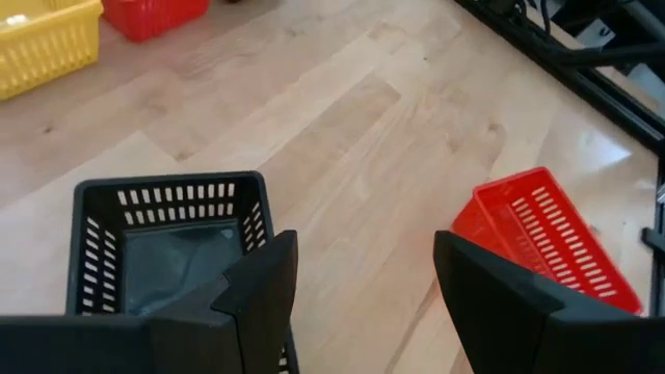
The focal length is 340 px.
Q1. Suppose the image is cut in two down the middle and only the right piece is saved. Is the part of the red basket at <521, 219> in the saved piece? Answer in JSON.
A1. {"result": "yes"}

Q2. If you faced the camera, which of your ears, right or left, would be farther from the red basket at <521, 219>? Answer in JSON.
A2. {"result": "right"}

